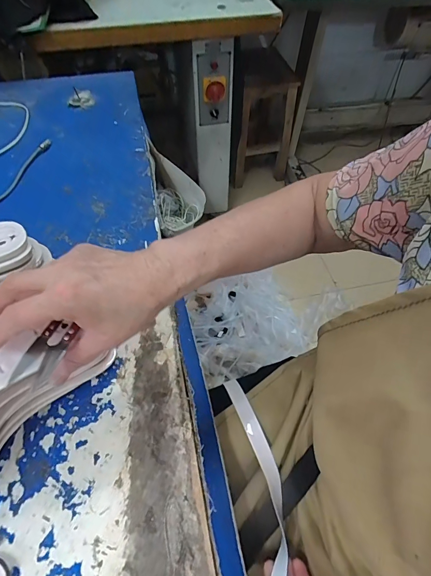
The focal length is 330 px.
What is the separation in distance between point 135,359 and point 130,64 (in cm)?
114.8

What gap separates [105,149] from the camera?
23.82 inches

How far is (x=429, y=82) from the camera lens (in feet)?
5.698

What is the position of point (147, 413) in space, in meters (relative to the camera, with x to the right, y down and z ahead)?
(-0.070, 0.129, 0.346)

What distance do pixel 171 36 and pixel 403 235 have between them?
0.833 meters

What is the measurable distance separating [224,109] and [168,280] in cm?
91.5

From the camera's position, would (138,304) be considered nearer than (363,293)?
Yes

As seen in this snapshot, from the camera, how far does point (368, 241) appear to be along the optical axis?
1.009ft

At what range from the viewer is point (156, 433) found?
33.5 centimetres

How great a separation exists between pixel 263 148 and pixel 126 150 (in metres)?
0.960

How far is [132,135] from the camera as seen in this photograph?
62.6 centimetres

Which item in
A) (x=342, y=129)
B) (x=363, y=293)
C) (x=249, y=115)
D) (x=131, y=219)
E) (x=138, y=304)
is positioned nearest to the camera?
(x=138, y=304)

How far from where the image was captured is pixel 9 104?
2.195ft

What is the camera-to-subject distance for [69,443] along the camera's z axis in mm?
329

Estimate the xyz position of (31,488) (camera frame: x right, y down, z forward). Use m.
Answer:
(-0.169, 0.184, 0.307)

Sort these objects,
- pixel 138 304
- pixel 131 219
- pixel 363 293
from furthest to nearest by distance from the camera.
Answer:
pixel 363 293 > pixel 131 219 > pixel 138 304

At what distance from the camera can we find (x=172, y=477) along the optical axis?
1.027ft

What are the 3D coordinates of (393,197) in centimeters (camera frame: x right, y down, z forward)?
(14.1, -7.2, 26.5)

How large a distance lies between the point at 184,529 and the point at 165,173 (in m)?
0.589

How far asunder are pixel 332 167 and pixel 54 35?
4.689 feet

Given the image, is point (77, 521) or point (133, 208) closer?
point (77, 521)

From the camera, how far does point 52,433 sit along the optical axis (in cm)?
33.4

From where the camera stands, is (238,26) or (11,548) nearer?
(11,548)
